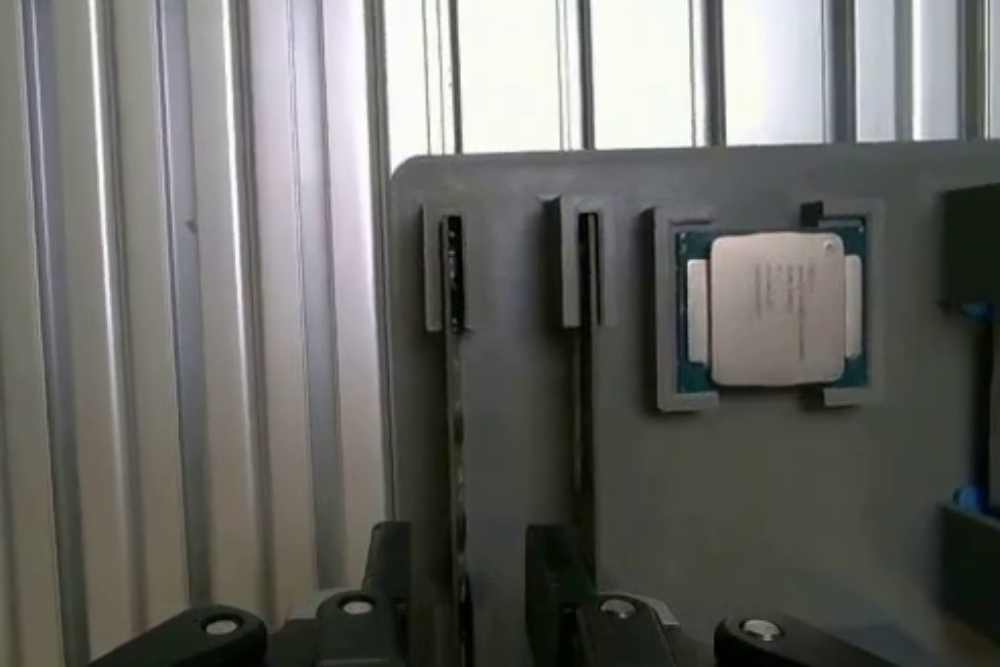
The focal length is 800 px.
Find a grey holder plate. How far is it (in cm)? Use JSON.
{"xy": [767, 501], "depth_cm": 23.7}
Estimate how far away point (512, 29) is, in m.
0.240
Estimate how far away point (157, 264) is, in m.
0.245
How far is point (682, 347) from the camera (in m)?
0.224
